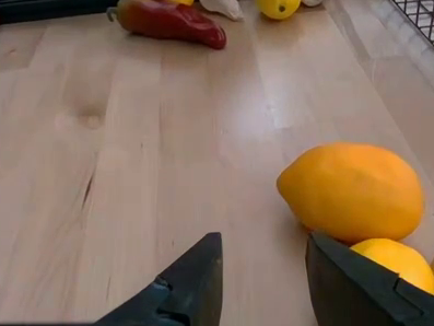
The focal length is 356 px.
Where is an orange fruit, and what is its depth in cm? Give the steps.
Pixel: (351, 191)
Edge pixels: (279, 193), (422, 193)
Size in pixels = 422 − 279 = 143 px
Physical size ≈ 7.6 cm
Distance from the camera = focal length × physical size / size in pixels = 356 × 7.6 / 143 = 18.9 cm
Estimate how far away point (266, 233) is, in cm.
22.3
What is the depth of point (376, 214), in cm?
18.1
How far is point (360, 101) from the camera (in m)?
0.30
